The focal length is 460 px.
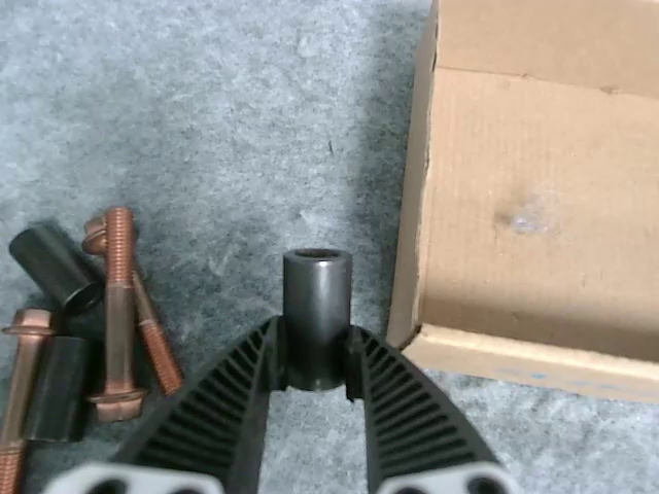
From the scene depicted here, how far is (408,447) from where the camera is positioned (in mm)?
87

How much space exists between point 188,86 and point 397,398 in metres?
0.18

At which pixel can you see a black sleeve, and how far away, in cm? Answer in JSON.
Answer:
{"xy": [316, 315], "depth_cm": 12.2}

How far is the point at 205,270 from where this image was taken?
0.18m

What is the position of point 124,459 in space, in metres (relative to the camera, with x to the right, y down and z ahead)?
(-0.035, 0.034, 0.076)

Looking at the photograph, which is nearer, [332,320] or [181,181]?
[332,320]

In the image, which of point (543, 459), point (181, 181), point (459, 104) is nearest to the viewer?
point (543, 459)

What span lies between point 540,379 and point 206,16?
0.22 meters

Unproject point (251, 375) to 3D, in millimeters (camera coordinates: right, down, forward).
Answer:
(-20, 29, 105)

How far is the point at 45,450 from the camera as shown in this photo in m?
0.16

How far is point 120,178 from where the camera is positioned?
0.20 metres

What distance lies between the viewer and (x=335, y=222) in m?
0.19

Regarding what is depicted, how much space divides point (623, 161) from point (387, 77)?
115mm

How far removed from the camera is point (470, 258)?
0.19m

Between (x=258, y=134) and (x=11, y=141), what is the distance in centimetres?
10.5

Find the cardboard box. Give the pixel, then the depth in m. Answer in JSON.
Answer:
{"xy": [536, 206], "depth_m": 0.201}

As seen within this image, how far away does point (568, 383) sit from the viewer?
0.506 ft

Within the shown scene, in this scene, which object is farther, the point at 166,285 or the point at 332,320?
the point at 166,285

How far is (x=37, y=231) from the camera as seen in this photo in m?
0.17
